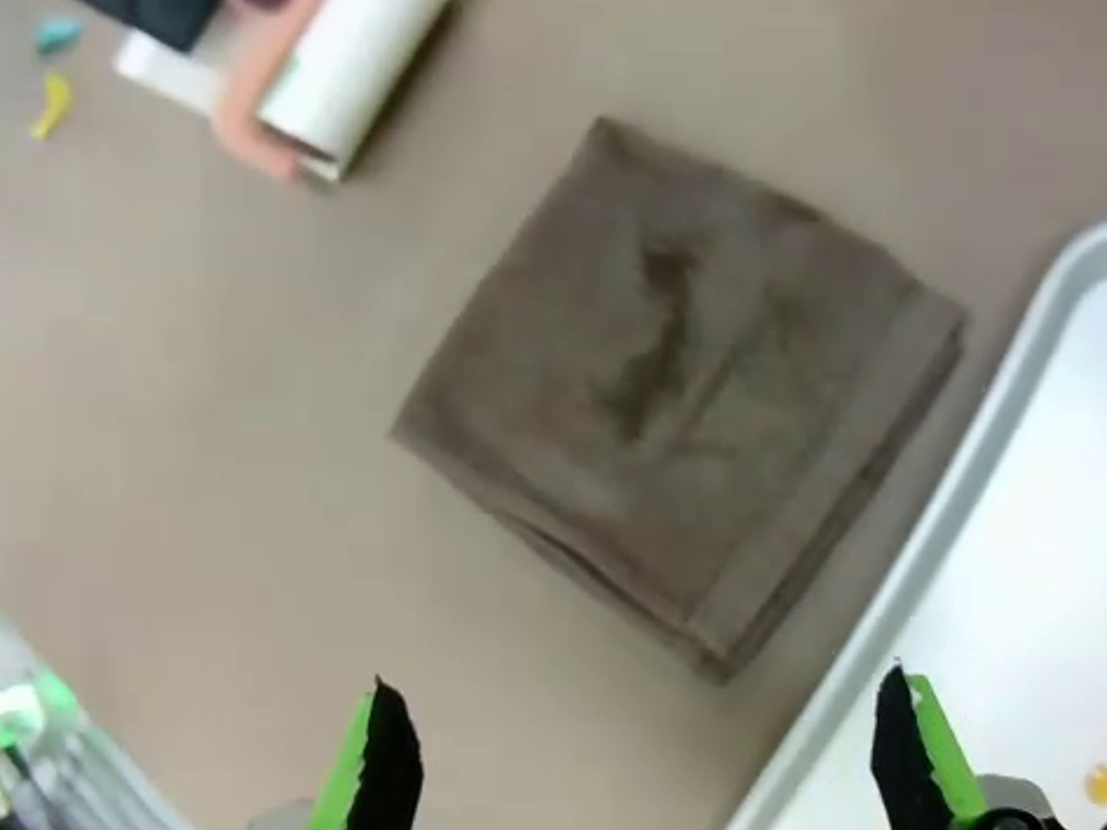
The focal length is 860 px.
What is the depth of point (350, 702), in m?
0.359
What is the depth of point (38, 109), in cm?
45.9
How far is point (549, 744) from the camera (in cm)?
33.3
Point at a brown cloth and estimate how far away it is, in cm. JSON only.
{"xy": [690, 371], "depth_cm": 31.5}
